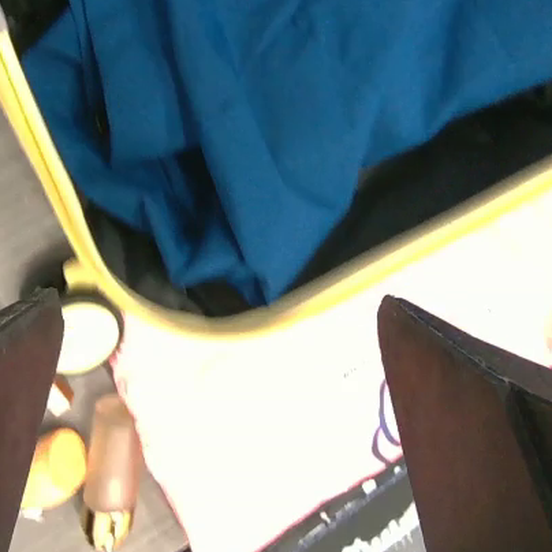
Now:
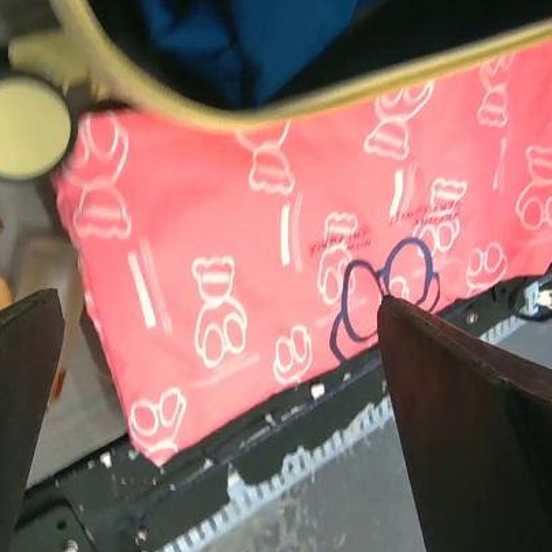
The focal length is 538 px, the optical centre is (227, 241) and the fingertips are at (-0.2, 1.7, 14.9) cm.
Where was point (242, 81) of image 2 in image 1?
[254, 286]
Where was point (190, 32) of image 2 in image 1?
[205, 259]
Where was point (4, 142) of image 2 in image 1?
[71, 352]
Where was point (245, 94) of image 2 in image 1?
[257, 296]
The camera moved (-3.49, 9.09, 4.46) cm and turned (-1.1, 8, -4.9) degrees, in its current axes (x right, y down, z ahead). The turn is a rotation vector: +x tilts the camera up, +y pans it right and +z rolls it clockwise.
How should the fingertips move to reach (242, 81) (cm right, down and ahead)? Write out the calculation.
Match in image 1: (254, 286)
Lens distortion: small
With the camera's turn undone = (254, 286) rotated by (1.1, -8, 4.9) degrees = (175, 275)
Shift in y = 275 − 81 = 194 px
Pixels from centre = 275 − 241 = 34 px
Depth = (focal length × move down − pixels from centre × move ahead) / shift = (538 × 9.09 − 34 × 4.46) / 194 = (4890.42 − 151.64) / 194 = 4738.78 / 194 = 24.4 cm
Right of the camera = (x − centre x) × depth / focal length = (242 − 227) × 24.4 / 538 = 0.7 cm
Down from the camera = (y − centre y) × depth / focal length = (81 − 241) × 24.4 / 538 = -7.3 cm
Offset = (right, down, depth) − fingertips = (0.7, -7.3, 24.4) − (-0.2, 1.7, 14.9) = (0.9, -9.0, 9.5) cm
If I closed now, would that point be between the fingertips? no
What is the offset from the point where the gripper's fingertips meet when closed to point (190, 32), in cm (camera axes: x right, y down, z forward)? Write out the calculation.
Match in image 1: (205, 259)
Lens distortion: small
With the camera's turn undone = (205, 259) rotated by (1.1, -8, 4.9) degrees = (128, 244)
Shift in y = 244 − 32 = 212 px
Pixels from centre = 244 − 241 = 3 px
Depth = (focal length × move down − pixels from centre × move ahead) / shift = (538 × 9.09 − 3 × 4.46) / 212 = (4890.42 − 13.38) / 212 = 4877.04 / 212 = 23.0 cm
Right of the camera = (x − centre x) × depth / focal length = (190 − 227) × 23.0 / 538 = -1.6 cm
Down from the camera = (y − centre y) × depth / focal length = (32 − 241) × 23.0 / 538 = -8.9 cm
Offset = (right, down, depth) − fingertips = (-1.6, -8.9, 23.0) − (-0.2, 1.7, 14.9) = (-1.4, -10.6, 8.1) cm
If I closed now, would that point be between the fingertips? no
